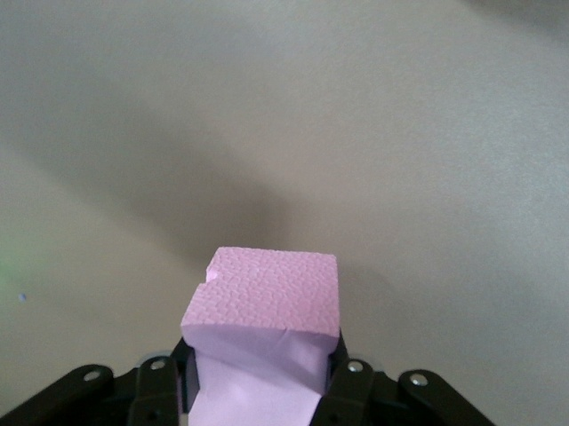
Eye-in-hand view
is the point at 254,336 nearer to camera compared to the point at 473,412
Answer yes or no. no
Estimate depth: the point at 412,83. about 196 mm
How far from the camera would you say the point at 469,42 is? about 184 mm
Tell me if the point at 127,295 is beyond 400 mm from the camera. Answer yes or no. no
